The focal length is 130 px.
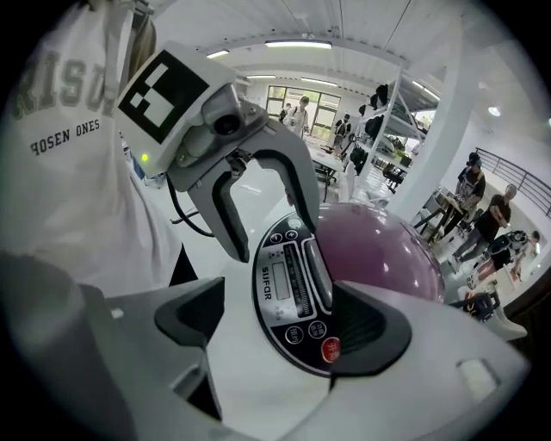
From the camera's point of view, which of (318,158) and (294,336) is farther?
(318,158)

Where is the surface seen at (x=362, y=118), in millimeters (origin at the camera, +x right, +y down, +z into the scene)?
(1677, -2006, 1961)

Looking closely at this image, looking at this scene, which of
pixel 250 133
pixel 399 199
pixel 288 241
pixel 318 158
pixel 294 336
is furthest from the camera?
pixel 318 158

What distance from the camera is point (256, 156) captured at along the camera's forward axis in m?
0.119

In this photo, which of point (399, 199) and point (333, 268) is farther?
point (399, 199)

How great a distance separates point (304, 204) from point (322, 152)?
234.9 centimetres

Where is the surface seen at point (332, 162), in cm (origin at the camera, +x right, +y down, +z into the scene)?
(77.2, -80.8, 173.1)

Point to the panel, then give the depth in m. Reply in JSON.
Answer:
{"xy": [297, 288], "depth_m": 0.117}

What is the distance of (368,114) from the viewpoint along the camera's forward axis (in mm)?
1787

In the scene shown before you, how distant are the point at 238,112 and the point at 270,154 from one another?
48 millimetres

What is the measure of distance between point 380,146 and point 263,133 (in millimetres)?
1956

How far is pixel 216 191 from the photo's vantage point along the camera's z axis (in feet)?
0.405

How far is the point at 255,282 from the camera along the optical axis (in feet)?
0.422

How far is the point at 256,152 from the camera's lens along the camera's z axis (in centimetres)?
11.6

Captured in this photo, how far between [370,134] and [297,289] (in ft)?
5.169

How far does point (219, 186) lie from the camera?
0.406ft

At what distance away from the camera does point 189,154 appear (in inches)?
3.94

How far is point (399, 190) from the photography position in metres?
1.041
